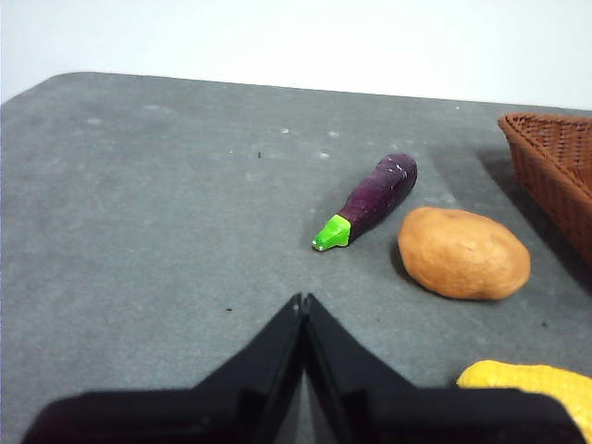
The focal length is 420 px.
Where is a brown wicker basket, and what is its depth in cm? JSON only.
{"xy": [537, 147], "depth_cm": 40.4}
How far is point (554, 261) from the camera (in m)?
0.361
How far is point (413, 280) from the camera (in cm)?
32.3
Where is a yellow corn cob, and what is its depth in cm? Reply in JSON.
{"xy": [570, 388], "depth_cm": 20.5}
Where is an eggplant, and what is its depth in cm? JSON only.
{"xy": [385, 189], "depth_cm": 37.1}
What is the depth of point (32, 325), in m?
0.257
